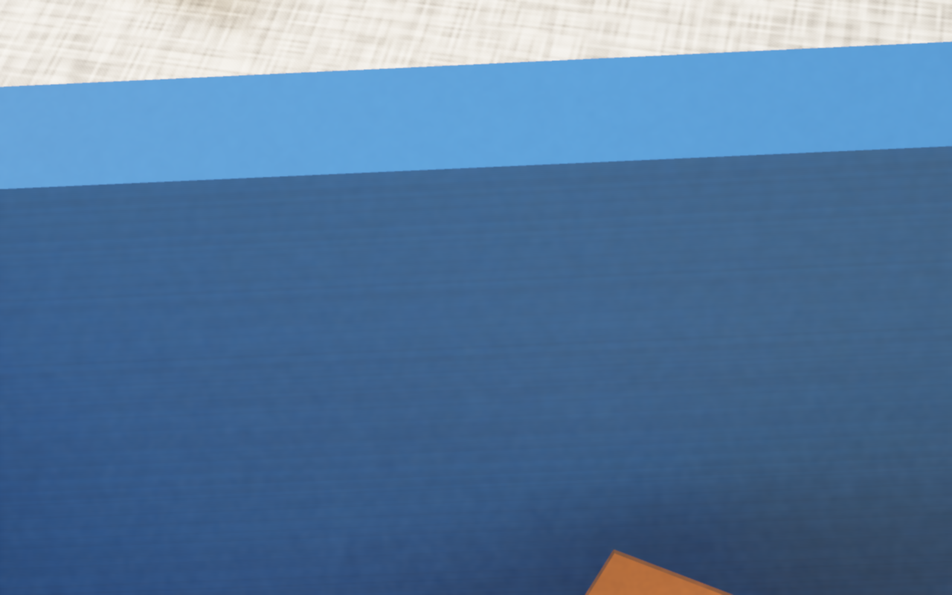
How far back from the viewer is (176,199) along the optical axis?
0.14m

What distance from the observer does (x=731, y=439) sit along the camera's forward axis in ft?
0.57

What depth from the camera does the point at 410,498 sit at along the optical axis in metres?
0.18

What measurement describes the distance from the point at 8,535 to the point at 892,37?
0.26 m

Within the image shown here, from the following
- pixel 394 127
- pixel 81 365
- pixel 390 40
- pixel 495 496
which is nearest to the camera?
pixel 394 127

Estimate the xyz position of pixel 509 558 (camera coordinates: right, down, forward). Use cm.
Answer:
(0.4, 3.2, 19.5)

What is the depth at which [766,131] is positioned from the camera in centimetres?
13.8

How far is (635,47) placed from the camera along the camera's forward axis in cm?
38.3

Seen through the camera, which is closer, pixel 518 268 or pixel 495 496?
pixel 518 268

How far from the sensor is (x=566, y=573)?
19.9cm

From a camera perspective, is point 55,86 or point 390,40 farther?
point 390,40

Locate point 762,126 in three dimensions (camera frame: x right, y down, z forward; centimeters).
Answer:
(2.5, -1.5, 13.8)

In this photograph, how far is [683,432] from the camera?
6.78 inches

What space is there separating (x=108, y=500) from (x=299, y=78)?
6.3 centimetres

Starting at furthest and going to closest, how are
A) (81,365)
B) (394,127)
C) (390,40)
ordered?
(390,40) → (81,365) → (394,127)

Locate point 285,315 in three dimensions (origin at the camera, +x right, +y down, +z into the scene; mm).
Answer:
(-19, 2, 154)

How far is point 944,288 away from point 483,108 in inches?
1.90

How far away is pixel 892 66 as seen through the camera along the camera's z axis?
0.14m

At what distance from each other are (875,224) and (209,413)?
0.07 meters

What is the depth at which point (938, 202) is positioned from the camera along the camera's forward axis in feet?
0.46

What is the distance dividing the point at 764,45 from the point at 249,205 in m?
0.26

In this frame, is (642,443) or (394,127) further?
(642,443)
